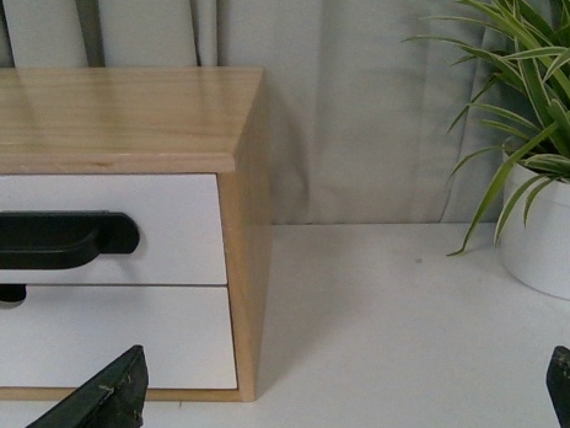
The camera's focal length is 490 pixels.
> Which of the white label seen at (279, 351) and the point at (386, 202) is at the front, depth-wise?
not visible
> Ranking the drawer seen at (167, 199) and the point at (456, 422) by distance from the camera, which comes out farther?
point at (456, 422)
